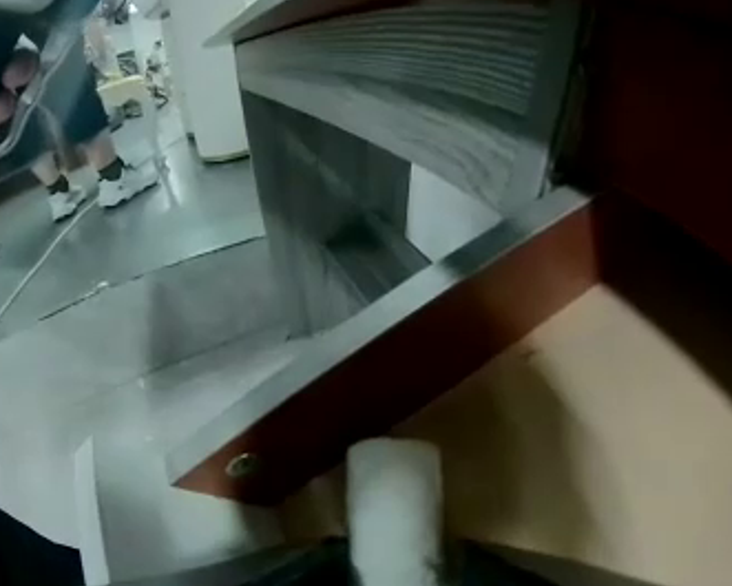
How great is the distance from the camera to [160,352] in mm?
861

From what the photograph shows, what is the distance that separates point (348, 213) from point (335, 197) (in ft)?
0.168

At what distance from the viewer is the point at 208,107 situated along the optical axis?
1299mm

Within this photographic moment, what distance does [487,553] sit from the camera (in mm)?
69

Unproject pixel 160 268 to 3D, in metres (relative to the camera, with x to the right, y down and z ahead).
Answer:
(-0.498, -0.078, 0.776)

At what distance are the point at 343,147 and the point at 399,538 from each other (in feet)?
2.482

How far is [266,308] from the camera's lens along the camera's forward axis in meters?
0.938

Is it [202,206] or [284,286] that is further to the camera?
[202,206]

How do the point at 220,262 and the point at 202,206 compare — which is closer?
the point at 220,262

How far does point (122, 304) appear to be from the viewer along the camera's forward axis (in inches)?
29.68

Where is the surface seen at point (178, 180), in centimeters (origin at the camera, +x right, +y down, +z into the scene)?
(-74.8, -47.8, 130.0)

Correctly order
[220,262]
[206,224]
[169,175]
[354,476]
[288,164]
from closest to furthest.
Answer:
1. [354,476]
2. [288,164]
3. [220,262]
4. [206,224]
5. [169,175]

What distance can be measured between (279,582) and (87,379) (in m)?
1.062

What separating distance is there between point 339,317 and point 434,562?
902 millimetres

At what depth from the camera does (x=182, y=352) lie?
2.922 ft

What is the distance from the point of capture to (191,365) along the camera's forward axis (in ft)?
2.914

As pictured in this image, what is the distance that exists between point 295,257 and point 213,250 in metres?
0.202

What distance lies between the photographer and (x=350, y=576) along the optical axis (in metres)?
0.080

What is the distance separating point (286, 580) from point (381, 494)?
0.038 meters

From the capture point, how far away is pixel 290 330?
37.55 inches

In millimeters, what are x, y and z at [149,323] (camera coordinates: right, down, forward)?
(-567, 57, 811)

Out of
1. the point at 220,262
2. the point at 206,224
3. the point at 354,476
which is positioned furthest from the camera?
the point at 206,224

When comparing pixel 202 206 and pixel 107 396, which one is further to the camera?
pixel 202 206
